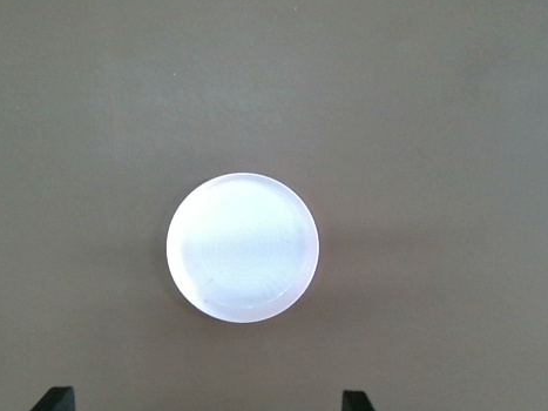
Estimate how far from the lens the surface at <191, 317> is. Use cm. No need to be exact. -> Its depth is about 57 cm.
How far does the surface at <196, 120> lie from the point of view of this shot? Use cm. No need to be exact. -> Looks like 55 cm.
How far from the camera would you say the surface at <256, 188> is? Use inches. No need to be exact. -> Somewhere near 22 in.
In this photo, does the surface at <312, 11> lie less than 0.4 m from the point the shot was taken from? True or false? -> False
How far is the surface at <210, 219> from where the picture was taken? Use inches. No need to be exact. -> Estimated at 22 in.
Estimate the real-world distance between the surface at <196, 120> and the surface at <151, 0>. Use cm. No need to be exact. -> I'd say 15 cm.
